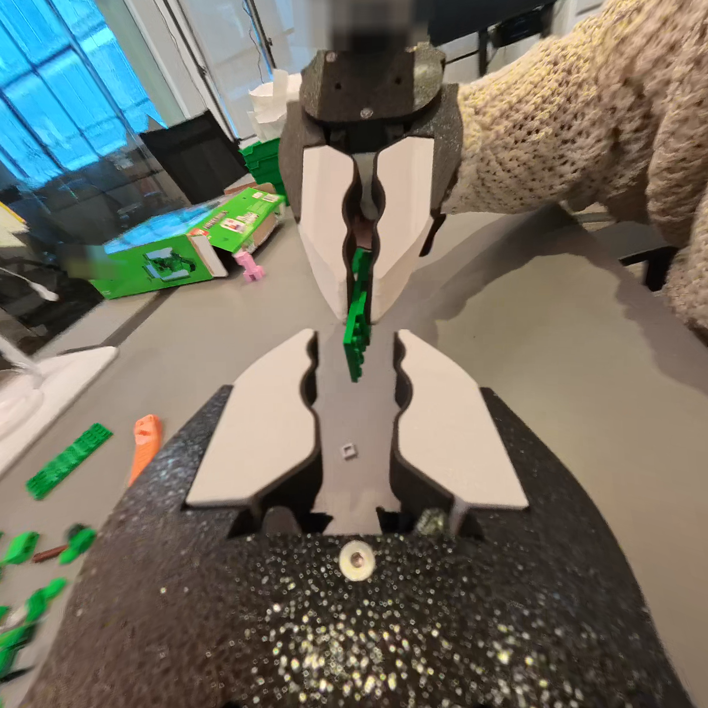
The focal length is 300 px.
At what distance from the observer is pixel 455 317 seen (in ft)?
0.82

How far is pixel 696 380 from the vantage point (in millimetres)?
158

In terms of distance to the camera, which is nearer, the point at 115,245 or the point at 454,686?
the point at 454,686

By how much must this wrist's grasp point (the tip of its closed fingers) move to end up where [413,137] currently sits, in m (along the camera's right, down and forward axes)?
(0.028, -0.096, 0.000)

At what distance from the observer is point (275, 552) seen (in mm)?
51

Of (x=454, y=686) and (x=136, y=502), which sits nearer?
(x=454, y=686)

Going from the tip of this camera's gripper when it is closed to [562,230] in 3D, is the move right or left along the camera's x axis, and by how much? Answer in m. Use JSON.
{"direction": "right", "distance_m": 0.209}

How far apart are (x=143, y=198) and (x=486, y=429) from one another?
4.57 metres

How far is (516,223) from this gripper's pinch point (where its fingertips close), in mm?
300

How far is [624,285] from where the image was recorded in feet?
0.72

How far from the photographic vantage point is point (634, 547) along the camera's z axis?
0.12m

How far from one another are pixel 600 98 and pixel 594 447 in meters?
0.25

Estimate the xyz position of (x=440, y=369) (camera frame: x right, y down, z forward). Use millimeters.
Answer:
(29, 5, 101)

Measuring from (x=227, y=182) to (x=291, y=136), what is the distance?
1727 millimetres

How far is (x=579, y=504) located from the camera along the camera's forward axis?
0.06 m

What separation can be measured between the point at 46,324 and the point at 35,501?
118.25 inches

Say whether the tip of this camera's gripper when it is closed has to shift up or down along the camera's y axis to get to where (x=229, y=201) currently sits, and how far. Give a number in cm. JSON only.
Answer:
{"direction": "up", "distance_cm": 26.2}

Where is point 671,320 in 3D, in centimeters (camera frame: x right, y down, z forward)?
(20.2, -2.1, 18.9)

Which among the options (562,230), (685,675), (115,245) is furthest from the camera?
(115,245)

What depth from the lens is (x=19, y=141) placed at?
366.6 cm

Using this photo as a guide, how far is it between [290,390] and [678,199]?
0.961 ft

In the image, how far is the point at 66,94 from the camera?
350.0 centimetres

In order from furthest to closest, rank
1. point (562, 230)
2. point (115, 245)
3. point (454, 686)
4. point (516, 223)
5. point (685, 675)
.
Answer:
point (115, 245) → point (516, 223) → point (562, 230) → point (685, 675) → point (454, 686)

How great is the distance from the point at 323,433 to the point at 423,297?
0.528 ft

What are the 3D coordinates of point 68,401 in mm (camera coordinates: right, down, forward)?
(-315, 52, 327)

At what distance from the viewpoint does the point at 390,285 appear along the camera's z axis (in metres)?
0.14

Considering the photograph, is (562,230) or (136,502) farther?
(562,230)
